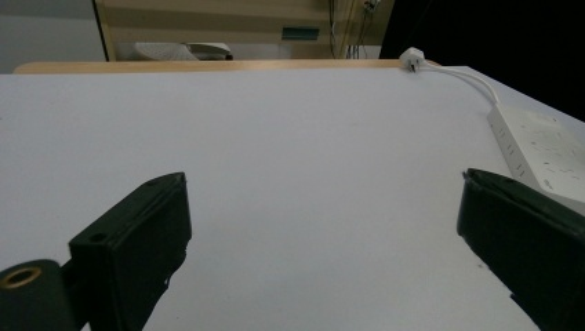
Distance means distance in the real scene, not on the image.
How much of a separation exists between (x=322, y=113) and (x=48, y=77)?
32.9 cm

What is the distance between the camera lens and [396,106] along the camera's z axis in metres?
0.432

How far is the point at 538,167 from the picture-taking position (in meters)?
0.306

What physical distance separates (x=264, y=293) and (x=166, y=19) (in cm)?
140.8

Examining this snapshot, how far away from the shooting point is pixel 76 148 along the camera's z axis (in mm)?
261

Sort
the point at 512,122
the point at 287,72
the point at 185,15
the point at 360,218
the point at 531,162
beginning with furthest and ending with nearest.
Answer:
the point at 185,15 > the point at 287,72 > the point at 512,122 > the point at 531,162 > the point at 360,218

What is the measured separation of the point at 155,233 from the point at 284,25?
63.75 inches

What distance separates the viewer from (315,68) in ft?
1.712

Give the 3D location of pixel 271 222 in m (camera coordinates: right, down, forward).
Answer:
(-0.016, 0.043, 0.227)

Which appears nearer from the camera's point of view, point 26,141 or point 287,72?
point 26,141

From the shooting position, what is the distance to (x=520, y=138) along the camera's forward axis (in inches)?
14.00

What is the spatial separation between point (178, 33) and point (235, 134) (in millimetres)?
1248

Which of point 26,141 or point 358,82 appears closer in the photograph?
point 26,141

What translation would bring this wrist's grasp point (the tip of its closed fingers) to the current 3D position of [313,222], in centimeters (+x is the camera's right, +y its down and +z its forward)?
(0.7, 3.7, 12.0)

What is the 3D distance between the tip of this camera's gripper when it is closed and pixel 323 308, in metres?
0.103

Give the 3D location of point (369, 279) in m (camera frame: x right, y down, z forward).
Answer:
(0.051, 0.076, 0.201)

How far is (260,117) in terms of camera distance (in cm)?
34.9

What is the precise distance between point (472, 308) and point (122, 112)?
0.356 meters

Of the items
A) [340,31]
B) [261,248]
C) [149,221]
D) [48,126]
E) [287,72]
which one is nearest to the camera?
[149,221]

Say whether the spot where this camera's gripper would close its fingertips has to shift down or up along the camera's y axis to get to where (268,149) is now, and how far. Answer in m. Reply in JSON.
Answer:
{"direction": "up", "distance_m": 0.024}

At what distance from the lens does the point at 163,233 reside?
75 mm

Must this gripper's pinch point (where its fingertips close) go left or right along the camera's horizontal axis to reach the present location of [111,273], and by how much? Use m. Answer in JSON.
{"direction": "left", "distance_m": 0.045}

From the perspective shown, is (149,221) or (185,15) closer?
(149,221)

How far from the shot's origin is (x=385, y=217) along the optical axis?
25.0 centimetres

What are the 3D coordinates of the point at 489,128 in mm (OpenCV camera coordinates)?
(277, -52, 420)

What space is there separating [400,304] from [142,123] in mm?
283

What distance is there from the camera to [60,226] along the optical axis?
197 mm
